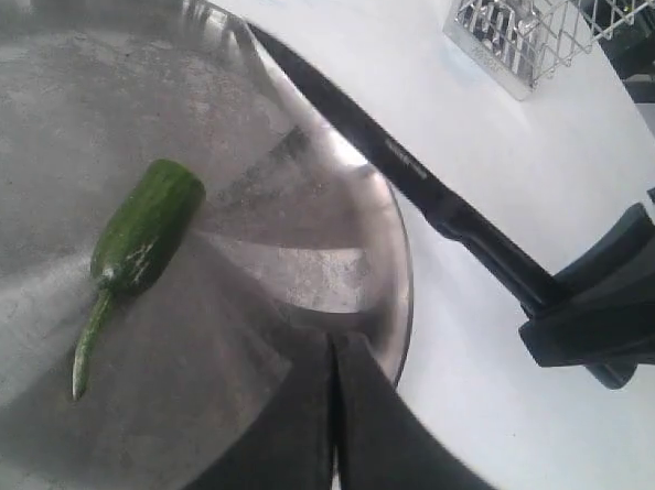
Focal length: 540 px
How far back from the lens is pixel x=325, y=34? (Unit: centimetres) Answer in JSON. -> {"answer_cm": 37.1}
Tell me if pixel x=400, y=378 is farther away than the chili near x=138, y=239. Answer in JSON. -> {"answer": true}
distance camera pixel x=92, y=445
(Unit: centimetres) Answer in JSON. -> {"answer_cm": 20.3}
Kindly provide the distance between pixel x=46, y=82 and pixel x=92, y=445. (Unit: centimetres) Answer in JSON. -> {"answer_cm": 15.7}
